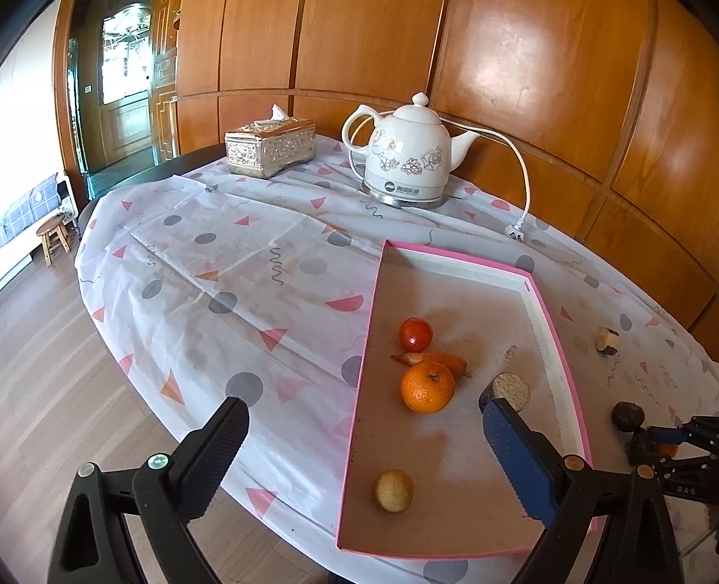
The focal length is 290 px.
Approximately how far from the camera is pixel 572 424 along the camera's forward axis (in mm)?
181

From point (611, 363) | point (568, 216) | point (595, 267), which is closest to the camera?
point (611, 363)

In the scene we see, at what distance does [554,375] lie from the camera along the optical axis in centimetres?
23.0

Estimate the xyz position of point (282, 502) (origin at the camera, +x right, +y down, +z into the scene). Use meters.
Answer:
(-0.055, 0.146, 0.162)

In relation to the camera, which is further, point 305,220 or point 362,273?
point 305,220

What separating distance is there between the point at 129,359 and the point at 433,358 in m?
0.295

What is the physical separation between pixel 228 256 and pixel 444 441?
0.306 m

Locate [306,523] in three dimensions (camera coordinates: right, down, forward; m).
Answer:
(-0.038, 0.157, 0.152)

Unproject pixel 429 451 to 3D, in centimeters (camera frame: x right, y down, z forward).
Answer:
(5.0, 11.3, 18.3)

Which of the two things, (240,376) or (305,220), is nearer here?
(240,376)

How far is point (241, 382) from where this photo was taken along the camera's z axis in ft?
0.690

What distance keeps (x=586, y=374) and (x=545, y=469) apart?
0.293 metres

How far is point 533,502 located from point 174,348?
27.9 centimetres

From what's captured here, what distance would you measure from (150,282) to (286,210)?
0.216m

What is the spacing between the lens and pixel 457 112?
0.481 metres

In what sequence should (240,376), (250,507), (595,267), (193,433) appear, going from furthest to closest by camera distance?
(595,267) → (240,376) → (250,507) → (193,433)

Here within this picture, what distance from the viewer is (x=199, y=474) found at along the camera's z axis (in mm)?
62

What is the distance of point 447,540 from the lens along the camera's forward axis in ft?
0.433

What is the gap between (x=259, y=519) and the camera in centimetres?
15.6

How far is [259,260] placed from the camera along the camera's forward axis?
1.088 feet

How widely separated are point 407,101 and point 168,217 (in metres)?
0.515

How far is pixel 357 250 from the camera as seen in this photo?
0.363 meters
